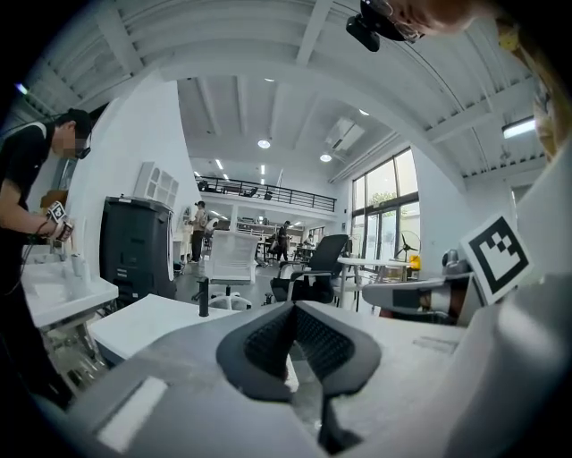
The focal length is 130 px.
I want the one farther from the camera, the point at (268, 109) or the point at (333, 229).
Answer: point at (333, 229)
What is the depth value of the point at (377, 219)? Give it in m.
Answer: 4.29
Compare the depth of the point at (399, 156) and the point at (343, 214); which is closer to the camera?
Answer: point at (399, 156)
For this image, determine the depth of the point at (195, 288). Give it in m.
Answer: 1.57
